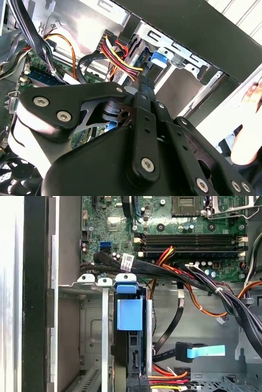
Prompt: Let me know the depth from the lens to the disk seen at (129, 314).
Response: 18.1 cm

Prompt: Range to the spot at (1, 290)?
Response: 34.5 cm

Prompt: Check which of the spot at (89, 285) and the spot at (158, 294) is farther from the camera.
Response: The spot at (158, 294)

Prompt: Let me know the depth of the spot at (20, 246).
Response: 34.8 cm

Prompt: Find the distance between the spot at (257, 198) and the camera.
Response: 30.0 cm

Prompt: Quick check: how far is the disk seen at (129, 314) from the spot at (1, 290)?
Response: 26.8 cm

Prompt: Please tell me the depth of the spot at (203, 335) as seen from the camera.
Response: 33.3 cm

